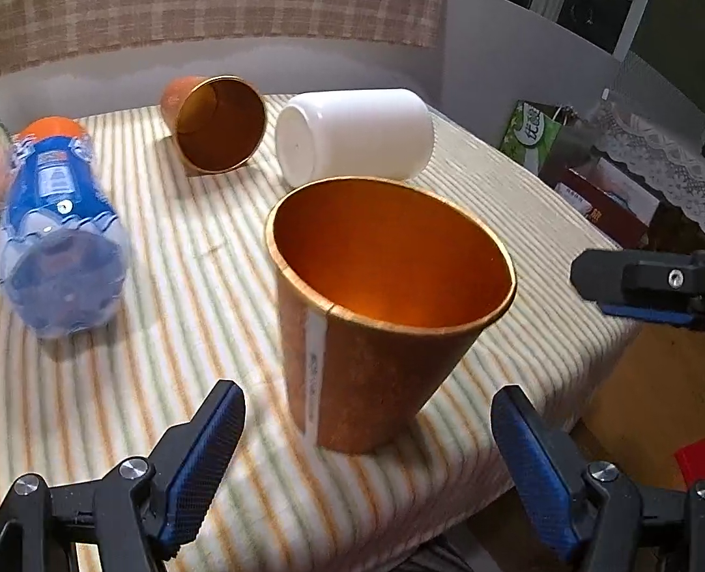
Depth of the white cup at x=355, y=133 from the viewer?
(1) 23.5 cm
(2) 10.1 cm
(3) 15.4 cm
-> 1
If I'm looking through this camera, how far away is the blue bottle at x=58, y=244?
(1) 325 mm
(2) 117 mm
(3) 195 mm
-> 2
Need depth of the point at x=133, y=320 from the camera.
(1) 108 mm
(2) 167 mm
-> 2
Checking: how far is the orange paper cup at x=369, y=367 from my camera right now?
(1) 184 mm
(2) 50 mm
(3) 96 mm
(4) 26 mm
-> 3
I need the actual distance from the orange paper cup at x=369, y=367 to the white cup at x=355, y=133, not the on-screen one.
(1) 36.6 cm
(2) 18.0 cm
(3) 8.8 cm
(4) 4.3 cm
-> 2
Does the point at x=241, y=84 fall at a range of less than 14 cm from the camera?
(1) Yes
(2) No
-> 2
